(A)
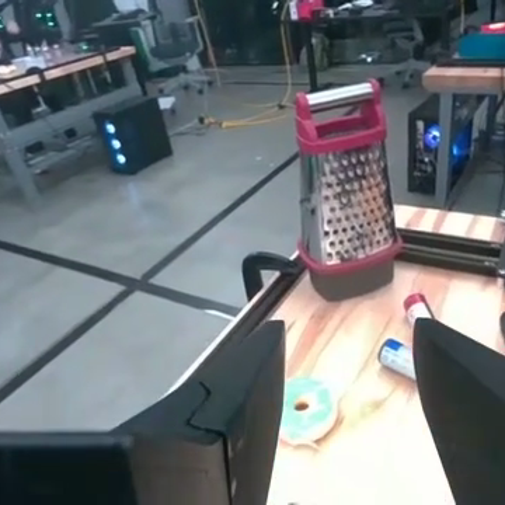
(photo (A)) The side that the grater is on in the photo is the right.
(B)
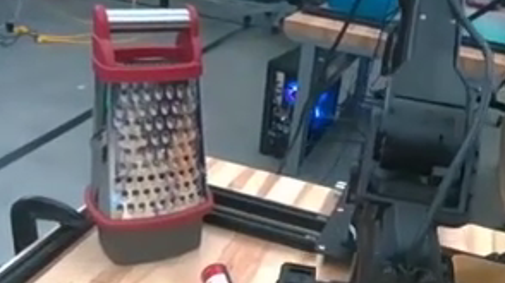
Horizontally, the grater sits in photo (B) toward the left.
